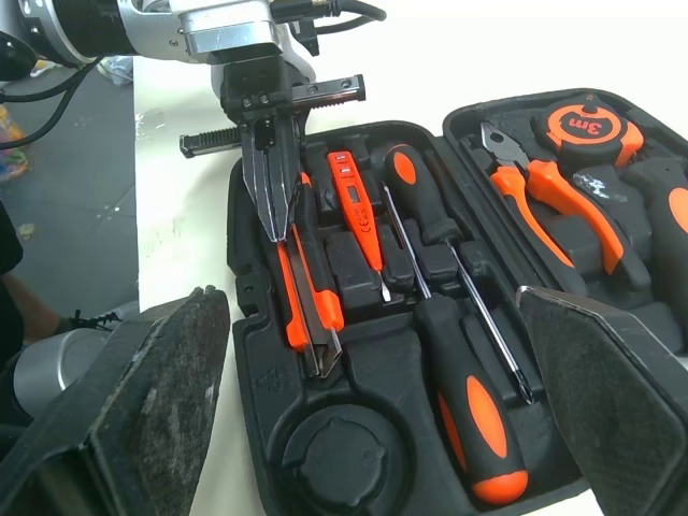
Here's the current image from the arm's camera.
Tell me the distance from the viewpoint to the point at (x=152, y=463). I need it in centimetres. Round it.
The point at (x=152, y=463) has a depth from the camera of 6 cm.
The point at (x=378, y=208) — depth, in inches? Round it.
The distance between the lens and the point at (x=378, y=208) is 10 in.
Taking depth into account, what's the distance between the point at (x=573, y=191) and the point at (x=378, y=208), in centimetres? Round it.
A straight line from the point at (x=573, y=191) to the point at (x=378, y=208) would be 12 cm long.
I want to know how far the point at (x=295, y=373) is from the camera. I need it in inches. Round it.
The range from the camera to the point at (x=295, y=373) is 8 in.
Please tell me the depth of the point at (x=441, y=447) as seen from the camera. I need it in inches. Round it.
The point at (x=441, y=447) appears at a camera distance of 7 in.
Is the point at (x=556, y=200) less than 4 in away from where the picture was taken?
no
